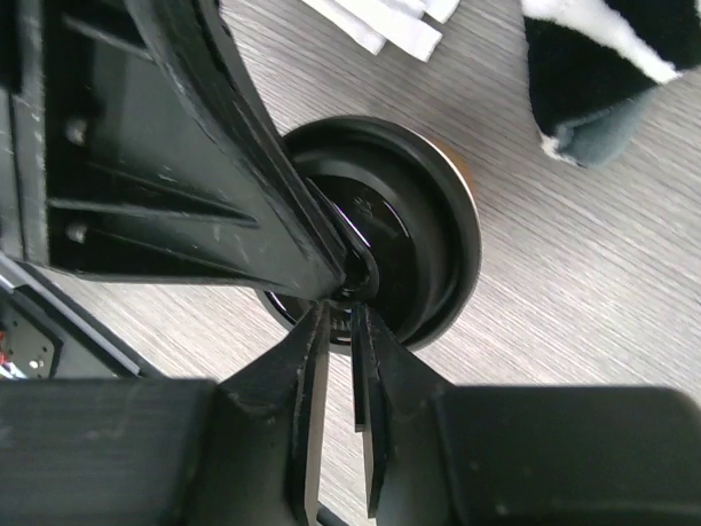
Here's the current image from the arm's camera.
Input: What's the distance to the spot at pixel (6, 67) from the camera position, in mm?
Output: 76 mm.
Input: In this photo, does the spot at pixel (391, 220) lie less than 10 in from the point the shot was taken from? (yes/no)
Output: Yes.
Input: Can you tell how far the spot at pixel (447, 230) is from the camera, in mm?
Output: 138 mm.
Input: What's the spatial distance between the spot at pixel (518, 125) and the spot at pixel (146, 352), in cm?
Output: 33 cm.
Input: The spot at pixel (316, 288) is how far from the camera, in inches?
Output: 6 in.
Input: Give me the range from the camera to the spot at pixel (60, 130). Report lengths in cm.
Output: 9 cm.
